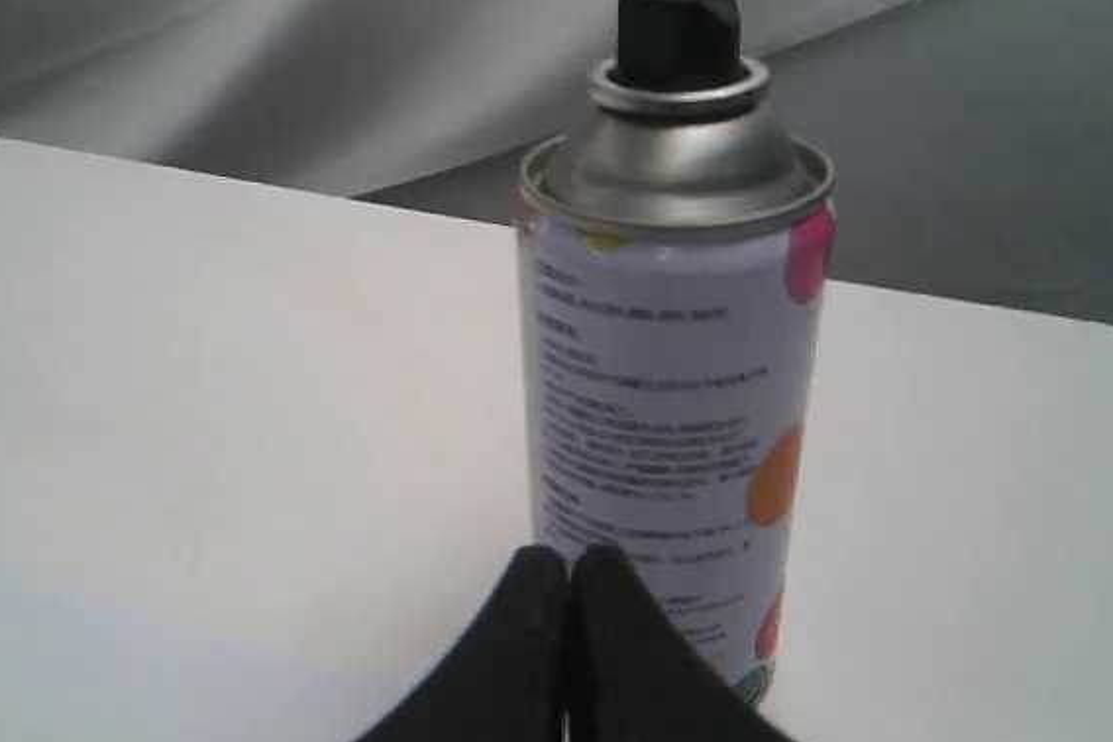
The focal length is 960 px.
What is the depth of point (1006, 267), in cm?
67.0
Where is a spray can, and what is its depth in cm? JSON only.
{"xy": [676, 224], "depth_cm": 15.8}
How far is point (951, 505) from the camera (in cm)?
29.8
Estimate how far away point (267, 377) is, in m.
0.371
